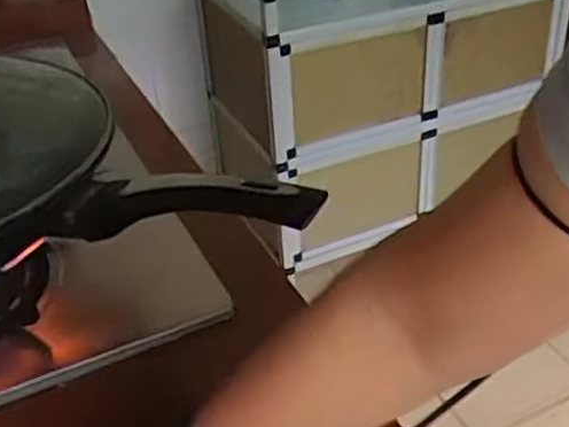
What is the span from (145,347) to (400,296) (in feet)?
1.07

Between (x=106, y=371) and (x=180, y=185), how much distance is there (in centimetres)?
18.8

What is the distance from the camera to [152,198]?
524 millimetres

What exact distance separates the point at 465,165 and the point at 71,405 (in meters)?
1.39

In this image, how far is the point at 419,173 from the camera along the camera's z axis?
178.7cm

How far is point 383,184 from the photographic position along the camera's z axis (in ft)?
5.80

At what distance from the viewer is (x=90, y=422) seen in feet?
2.04

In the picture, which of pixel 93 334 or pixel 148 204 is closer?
pixel 148 204

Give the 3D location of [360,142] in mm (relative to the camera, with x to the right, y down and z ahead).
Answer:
(174, -160, 1700)

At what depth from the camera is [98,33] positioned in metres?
1.26

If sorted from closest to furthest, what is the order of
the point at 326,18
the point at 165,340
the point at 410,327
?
the point at 410,327 → the point at 165,340 → the point at 326,18

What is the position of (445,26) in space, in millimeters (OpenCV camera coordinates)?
(348, -405, 1597)

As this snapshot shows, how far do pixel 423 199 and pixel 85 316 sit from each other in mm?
1251

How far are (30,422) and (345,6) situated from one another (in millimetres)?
1113

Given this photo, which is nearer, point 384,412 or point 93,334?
point 384,412

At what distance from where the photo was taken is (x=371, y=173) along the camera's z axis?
1.75m

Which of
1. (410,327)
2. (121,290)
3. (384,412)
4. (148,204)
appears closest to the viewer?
(410,327)

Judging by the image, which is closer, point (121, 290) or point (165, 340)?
point (165, 340)

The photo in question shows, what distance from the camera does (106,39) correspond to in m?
1.29

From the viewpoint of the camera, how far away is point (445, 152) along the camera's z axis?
178.5 cm

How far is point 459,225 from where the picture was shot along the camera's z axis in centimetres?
33.4

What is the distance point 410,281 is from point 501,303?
0.06 m

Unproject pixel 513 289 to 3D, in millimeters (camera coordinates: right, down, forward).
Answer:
(94, 31, 301)
